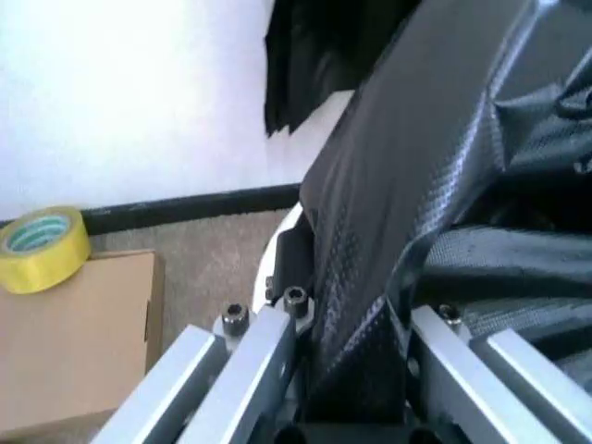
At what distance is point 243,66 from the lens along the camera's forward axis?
40.1cm

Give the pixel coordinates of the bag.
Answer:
(416, 185)

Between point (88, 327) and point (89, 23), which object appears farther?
point (88, 327)

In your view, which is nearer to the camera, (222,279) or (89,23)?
(89,23)

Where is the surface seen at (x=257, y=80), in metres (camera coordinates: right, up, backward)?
(-0.053, 0.153, -0.418)

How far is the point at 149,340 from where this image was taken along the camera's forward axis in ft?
1.470

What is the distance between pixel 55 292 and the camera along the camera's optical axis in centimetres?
45.7

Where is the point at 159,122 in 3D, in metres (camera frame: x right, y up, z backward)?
(-0.200, 0.114, -0.436)

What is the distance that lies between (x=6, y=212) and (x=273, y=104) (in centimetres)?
49.2

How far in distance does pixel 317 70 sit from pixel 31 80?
35.6 cm

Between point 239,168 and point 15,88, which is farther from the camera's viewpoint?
point 239,168

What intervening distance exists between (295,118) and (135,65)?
0.210 metres

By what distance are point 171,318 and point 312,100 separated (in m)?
0.361

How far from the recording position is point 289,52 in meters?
0.326

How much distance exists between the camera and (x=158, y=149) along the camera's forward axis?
46.8 centimetres

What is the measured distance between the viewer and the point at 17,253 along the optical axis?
1.399 feet

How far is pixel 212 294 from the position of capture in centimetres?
53.7

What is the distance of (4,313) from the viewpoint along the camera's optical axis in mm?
438
